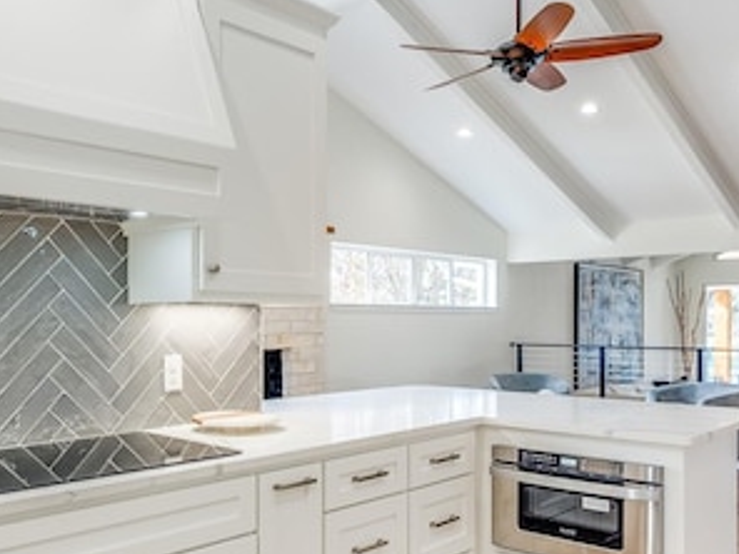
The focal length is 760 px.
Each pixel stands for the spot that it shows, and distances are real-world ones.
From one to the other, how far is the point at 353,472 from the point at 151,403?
721mm

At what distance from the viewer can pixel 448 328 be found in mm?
8368

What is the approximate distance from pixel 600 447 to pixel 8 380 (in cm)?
194

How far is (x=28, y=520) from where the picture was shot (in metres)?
1.53

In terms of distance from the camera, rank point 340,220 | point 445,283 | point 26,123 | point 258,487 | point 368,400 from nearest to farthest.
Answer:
1. point 26,123
2. point 258,487
3. point 368,400
4. point 340,220
5. point 445,283

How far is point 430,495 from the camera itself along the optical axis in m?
2.69

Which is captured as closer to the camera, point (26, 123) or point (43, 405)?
point (26, 123)

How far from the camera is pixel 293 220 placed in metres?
2.59

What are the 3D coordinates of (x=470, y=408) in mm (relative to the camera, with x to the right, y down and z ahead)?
(399, 548, 3191)

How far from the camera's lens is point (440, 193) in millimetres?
8307

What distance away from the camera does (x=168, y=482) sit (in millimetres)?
1807

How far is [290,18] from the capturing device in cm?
267

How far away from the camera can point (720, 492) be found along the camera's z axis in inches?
113

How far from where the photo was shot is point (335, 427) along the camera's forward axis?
2.61m

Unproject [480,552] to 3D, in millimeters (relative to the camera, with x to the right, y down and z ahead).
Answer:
(410, 1060, 2925)

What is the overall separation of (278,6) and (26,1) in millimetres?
983

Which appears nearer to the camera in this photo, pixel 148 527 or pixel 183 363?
pixel 148 527

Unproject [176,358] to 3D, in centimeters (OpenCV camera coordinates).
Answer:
(-68, 29, 257)

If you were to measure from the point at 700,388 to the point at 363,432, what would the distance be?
193 inches

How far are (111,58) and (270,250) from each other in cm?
80

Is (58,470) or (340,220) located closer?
(58,470)

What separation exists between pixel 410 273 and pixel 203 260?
5.77m

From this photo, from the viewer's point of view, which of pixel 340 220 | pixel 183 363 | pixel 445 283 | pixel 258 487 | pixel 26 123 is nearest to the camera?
pixel 26 123
